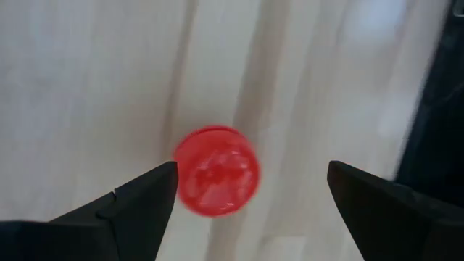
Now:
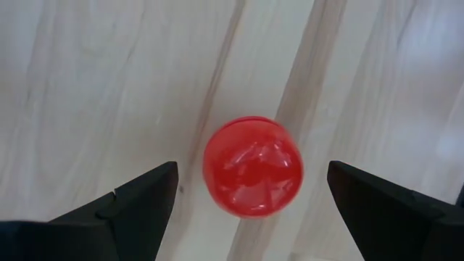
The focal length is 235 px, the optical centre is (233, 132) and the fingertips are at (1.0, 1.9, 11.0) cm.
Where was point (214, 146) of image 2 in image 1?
[183, 154]
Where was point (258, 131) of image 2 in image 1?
[218, 140]
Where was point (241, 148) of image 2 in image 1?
[205, 157]
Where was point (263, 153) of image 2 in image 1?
[223, 159]
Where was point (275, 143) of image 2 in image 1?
[232, 149]
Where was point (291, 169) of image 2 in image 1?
[248, 170]
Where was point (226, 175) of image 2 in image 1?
[194, 182]
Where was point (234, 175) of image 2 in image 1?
[201, 180]
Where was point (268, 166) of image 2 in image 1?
[228, 170]
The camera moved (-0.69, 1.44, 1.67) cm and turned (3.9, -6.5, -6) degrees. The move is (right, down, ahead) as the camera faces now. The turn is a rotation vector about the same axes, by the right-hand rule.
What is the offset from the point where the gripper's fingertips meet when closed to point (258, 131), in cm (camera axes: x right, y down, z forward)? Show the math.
Match in image 1: (218, 140)
Lens distortion: small
Without the rotation = (218, 140) rotated by (-3.9, 6.5, 6) degrees = (243, 156)
Parallax in y = 156 - 131 = 25 px
Pixels from centre = 156 - 132 = 24 px
Depth = (focal length · move down - pixels from centre · move ahead) / parallax = (235 · 1.44 - 24 · 1.67) / 25 = (338.4 - 40.08) / 25 = 298.32 / 25 = 11.9 cm
Right of the camera = (x - centre x) · depth / focal length = (258 - 233) · 11.9 / 235 = 1.3 cm
Down from the camera = (y - centre y) · depth / focal length = (131 - 132) · 11.9 / 235 = -0.1 cm
Offset = (right, down, depth) - fingertips = (1.3, -0.1, 11.9) - (1.0, 1.9, 11.0) = (0.3, -2.0, 0.9) cm
Would closing now pinch that exact spot? no
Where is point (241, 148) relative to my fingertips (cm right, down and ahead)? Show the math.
Match in image 1: (205, 157)
Lens distortion: small
Without the rotation = (205, 157) rotated by (-3.9, 6.5, 6) degrees = (228, 171)
Parallax in y = 171 - 148 = 23 px
Pixels from centre = 171 - 132 = 39 px
Depth = (focal length · move down - pixels from centre · move ahead) / parallax = (235 · 1.44 - 39 · 1.67) / 23 = (338.4 - 65.13) / 23 = 273.27 / 23 = 11.9 cm
Right of the camera = (x - centre x) · depth / focal length = (241 - 233) · 11.9 / 235 = 0.4 cm
Down from the camera = (y - centre y) · depth / focal length = (148 - 132) · 11.9 / 235 = 0.8 cm
Offset = (right, down, depth) - fingertips = (0.4, 0.8, 11.9) - (1.0, 1.9, 11.0) = (-0.6, -1.1, 0.9) cm
Would closing now pinch that exact spot? maybe
